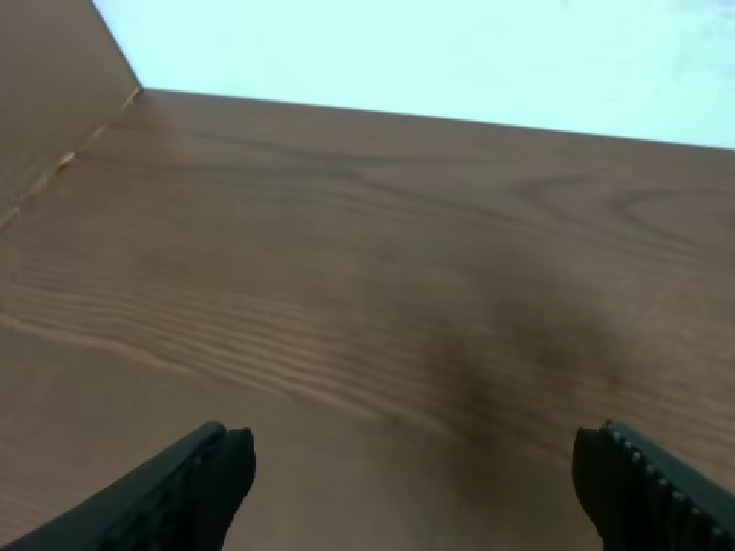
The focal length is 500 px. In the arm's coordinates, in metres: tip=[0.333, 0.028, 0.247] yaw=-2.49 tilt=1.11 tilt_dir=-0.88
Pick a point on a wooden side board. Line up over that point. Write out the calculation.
Wooden side board: pixel (414, 291)
Going straight down, the gripper lands: below the image
Offset right in the image ≈ -0.017 m
Offset up in the image ≈ 0.224 m
Image right, in the arm's axes = (cos(yaw), sin(yaw)) = (cos(-2.49), sin(-2.49)) = (-0.795, -0.606)
Image up, in the arm's axes = (-sin(yaw), cos(yaw)) = (0.606, -0.795)
Move = offset right · image right + offset up · image up = -0.017 · (-0.795, -0.606) + 0.224 · (0.606, -0.795) = (0.149, -0.168) m
New position = tip + move = (0.333, 0.028) + (0.149, -0.168) = (0.482, -0.140) m
Length of the move = √(0.149² + (-0.168)²) = 0.225 m
Lined up already (within 0.02 m)? 0.225 ≥ 0.02, so no
